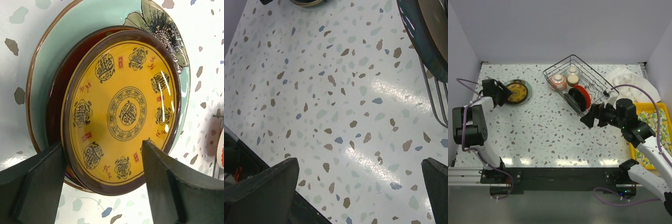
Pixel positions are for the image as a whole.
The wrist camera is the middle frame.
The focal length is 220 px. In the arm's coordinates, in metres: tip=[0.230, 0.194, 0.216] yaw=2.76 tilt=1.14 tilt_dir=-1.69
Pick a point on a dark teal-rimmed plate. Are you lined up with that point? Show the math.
Dark teal-rimmed plate: at (428, 32)
Where the gripper would land, going straight down: (428, 170)
Offset right in the picture ≈ 0.040 m
Offset up in the picture ≈ 0.131 m
Picture right, in the arm's axes = (cos(yaw), sin(yaw)) = (cos(2.76), sin(2.76)) = (-0.928, 0.372)
Picture up, in the arm's axes = (-sin(yaw), cos(yaw)) = (-0.372, -0.928)
Move = offset right × picture right + offset up × picture up = 0.040 × (-0.928, 0.372) + 0.131 × (-0.372, -0.928) = (-0.086, -0.107) m
Target = tip + move = (0.230, 0.194) + (-0.086, -0.107) = (0.144, 0.087) m
Length of the move = √((-0.086)² + (-0.107)²) = 0.137 m
Lined up (within 0.02 m)? 0.137 ≥ 0.02, so no
